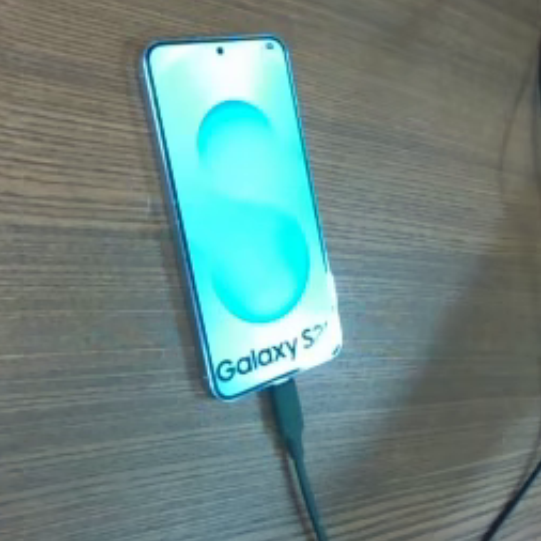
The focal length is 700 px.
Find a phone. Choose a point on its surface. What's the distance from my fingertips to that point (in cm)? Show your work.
Where the fingertips would meet: at (292, 476), depth: about 9.5 cm
Phone: at (219, 78), depth: about 28.3 cm
Forward = object depth - fingertip depth = 28.3 - 9.5 = 18.8 cm
Right of the fingertips: about -3.2 cm
Down from the fingertips: about -9.6 cm
Distance = sqrt(forward^2 + right^2 + down^2) = sqrt(18.8^2 + (-3.2)^2 + (-9.6)^2) = 21.4 cm
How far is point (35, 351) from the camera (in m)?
0.24
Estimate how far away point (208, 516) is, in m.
0.28
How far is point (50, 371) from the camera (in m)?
0.24
